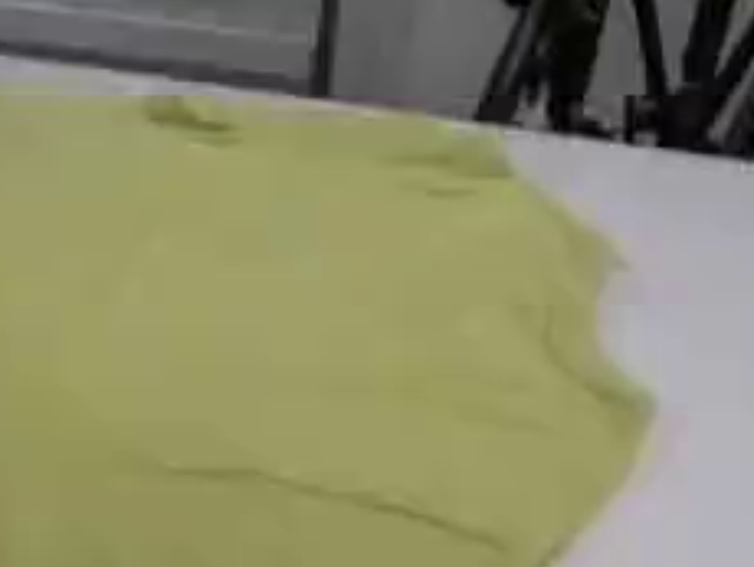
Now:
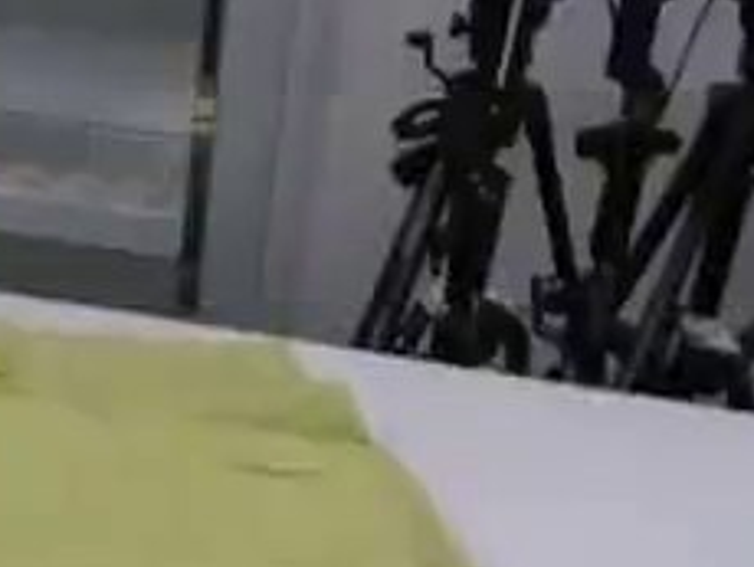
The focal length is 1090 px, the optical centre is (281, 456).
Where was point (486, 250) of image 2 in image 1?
[586, 69]
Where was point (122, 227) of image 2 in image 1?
[263, 52]
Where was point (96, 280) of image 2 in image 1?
hidden
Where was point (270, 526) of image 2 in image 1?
[451, 227]
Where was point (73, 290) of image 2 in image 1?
hidden
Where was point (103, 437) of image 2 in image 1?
[313, 174]
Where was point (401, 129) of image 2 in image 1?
out of view
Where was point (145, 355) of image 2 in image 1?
[330, 124]
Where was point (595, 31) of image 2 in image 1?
out of view
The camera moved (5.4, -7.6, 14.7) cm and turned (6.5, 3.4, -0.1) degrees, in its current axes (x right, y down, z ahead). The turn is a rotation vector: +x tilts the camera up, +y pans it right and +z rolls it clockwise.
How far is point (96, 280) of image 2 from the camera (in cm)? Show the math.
Match in image 1: hidden, so can't triangulate
Estimated depth ≈ 140.1 cm
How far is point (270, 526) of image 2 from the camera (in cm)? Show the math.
Match in image 1: (451, 227)
Lens distortion: small
Without the rotation = (451, 227) rotated by (-6.5, -3.4, 0.1) degrees = (383, 355)
Disparity in y = 355 − 526 = -171 px
Pixels from centre = 355 − 456 = -101 px
Depth = (focal length × move down − pixels from centre × move ahead) / disparity = (1090 × (-7.6) − (-101) × 14.7) / (-171) = (-8284 − (-1484.7)) / (-171) = -6799.3 / (-171) = 39.8 cm
